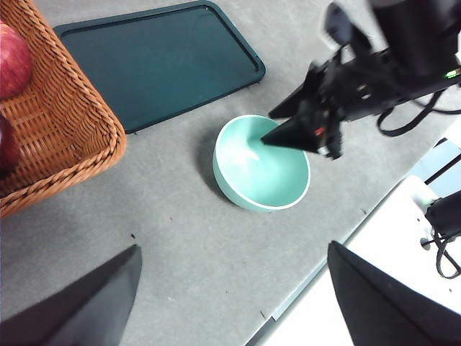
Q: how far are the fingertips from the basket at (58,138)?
approx. 29.0 centimetres
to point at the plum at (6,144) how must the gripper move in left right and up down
left by 18.3 centimetres; up by 0.1 centimetres
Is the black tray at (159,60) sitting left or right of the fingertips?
left
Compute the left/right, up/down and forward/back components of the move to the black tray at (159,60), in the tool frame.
left by 10.4 centimetres; up by 5.8 centimetres; forward by 36.2 centimetres
